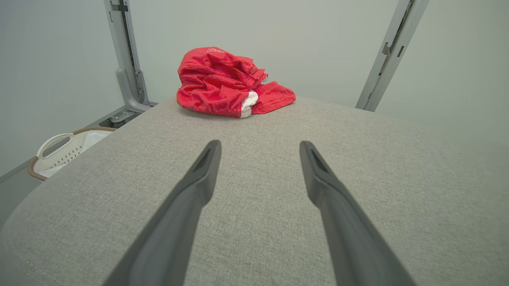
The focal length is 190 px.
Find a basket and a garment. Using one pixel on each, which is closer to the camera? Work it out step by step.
Basket: at (63, 149), depth ≈ 59.5 cm
Garment: at (229, 83), depth ≈ 36.2 cm
Compare the depths: 36.2 < 59.5
Answer: garment
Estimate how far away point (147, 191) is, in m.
0.22
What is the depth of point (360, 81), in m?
0.71
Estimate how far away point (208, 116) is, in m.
0.36
